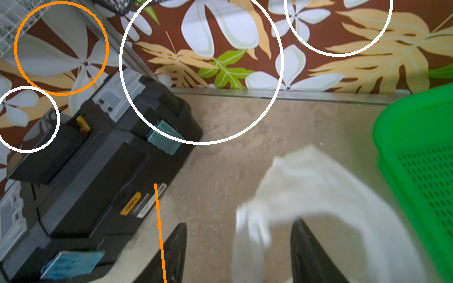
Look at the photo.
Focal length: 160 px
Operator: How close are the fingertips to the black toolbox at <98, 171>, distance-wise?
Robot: 263 mm
